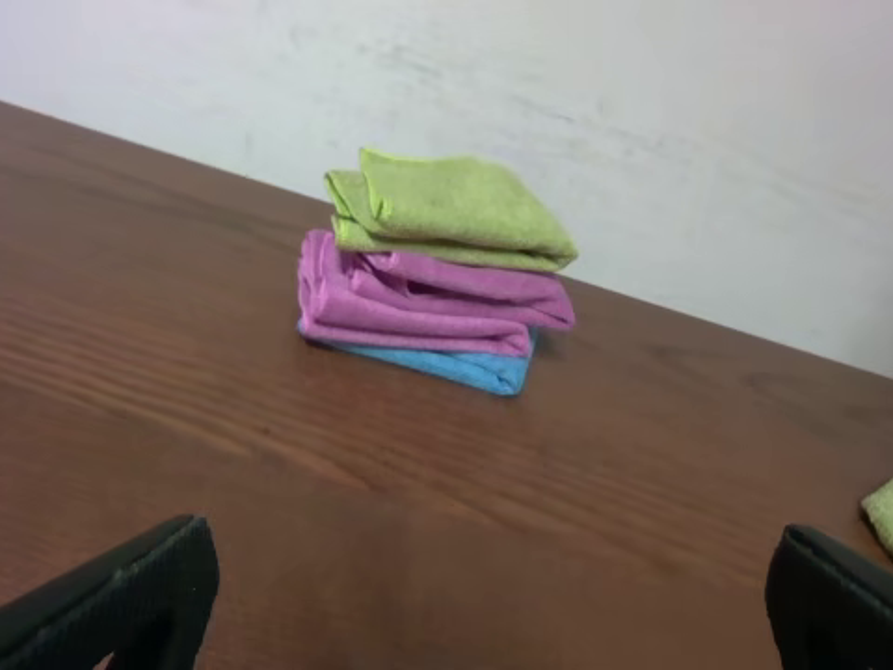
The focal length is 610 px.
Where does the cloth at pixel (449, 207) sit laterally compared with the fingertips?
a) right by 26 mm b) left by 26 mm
b) left by 26 mm
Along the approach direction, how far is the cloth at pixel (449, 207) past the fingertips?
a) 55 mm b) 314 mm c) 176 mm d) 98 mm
b) 314 mm
